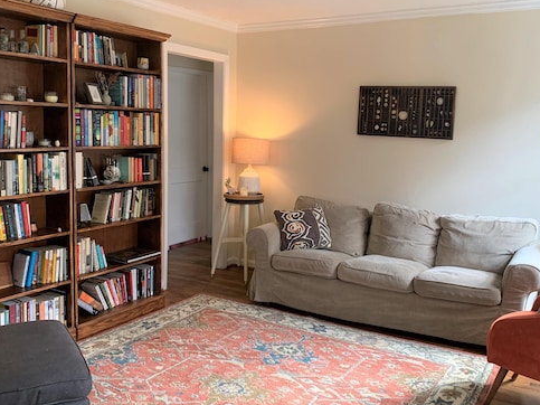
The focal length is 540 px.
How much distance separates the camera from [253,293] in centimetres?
461

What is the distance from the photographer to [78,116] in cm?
377

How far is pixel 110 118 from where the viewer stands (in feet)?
13.2

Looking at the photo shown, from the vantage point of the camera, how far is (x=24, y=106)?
11.9 ft

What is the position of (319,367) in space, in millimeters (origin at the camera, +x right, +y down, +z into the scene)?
(310, 1036, 3439)

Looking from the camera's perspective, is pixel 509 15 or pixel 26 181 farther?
pixel 509 15

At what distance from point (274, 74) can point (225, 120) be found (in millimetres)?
685

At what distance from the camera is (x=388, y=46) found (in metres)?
4.79

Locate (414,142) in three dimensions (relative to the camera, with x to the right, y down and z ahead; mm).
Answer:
(1262, -524, 4732)

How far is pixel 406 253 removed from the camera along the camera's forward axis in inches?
173

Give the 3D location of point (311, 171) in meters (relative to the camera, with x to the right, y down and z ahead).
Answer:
(0.41, -0.30, 5.32)

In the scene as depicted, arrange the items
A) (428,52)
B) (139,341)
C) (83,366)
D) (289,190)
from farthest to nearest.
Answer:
1. (289,190)
2. (428,52)
3. (139,341)
4. (83,366)

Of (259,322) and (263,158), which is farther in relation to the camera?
(263,158)

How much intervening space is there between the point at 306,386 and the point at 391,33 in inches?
123

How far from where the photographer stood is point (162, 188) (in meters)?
4.53

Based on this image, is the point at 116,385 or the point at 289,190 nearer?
the point at 116,385

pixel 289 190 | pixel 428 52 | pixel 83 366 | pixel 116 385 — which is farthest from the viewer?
pixel 289 190

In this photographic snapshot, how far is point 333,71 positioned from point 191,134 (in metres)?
2.37

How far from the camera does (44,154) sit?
11.7 feet

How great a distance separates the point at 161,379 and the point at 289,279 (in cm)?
152

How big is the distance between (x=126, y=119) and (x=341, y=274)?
2026mm

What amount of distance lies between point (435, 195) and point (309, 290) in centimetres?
140

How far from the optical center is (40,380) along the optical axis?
93.1 inches
